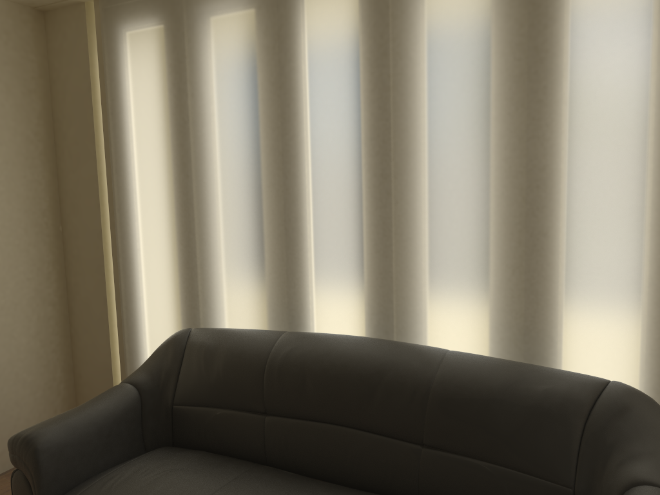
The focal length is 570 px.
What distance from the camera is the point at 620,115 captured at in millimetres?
2011

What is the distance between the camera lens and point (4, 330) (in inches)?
125

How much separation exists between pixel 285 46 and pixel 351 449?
1755 mm

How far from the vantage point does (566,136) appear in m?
2.10

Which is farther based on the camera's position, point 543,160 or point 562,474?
point 543,160

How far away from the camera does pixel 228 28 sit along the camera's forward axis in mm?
2729

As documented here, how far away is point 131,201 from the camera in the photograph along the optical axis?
3.16 meters

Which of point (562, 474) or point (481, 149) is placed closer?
point (562, 474)

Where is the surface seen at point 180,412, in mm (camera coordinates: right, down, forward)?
(-668, 737, 2558)

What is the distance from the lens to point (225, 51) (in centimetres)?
275

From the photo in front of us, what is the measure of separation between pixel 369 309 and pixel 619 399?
1052 millimetres

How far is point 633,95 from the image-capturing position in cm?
199

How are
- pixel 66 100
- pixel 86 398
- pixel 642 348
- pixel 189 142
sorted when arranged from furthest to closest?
pixel 86 398, pixel 66 100, pixel 189 142, pixel 642 348

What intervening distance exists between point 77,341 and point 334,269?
1887 mm

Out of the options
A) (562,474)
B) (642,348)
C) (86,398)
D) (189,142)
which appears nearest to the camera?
(562,474)

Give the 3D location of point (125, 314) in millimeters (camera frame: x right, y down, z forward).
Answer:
(-1175, 383, 3283)

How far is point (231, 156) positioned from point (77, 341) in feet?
5.43

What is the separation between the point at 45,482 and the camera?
215cm

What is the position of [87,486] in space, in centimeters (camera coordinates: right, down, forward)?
(-93, 91, 218)

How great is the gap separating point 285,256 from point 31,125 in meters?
1.77

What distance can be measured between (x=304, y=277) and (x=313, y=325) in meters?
0.23

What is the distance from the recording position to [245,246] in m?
2.83

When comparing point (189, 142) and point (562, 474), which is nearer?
point (562, 474)
